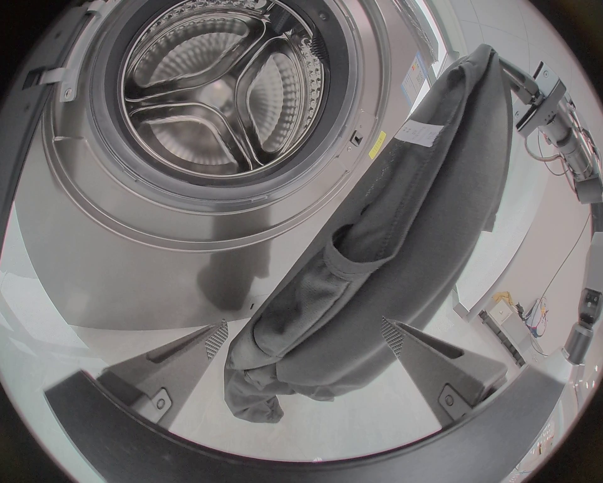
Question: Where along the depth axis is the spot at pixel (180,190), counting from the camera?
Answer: 15.4 centimeters

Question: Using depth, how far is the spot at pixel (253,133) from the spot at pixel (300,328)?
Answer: 48.7 centimeters

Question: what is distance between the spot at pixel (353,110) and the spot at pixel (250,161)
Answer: 34.2 centimeters

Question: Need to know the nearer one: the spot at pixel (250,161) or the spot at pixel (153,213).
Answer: the spot at pixel (153,213)

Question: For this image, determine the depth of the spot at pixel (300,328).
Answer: 11.6 centimeters

